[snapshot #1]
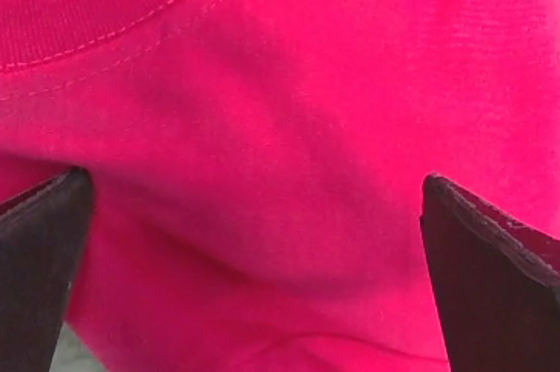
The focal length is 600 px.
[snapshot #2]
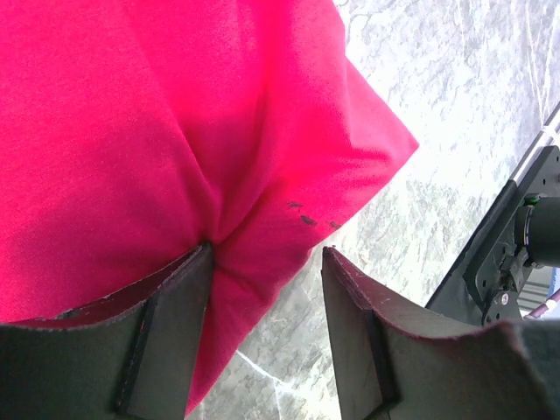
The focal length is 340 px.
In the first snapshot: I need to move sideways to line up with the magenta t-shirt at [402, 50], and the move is 1.6 inches to the right.
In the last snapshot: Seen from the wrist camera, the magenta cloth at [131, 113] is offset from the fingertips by 1.8 inches to the left.
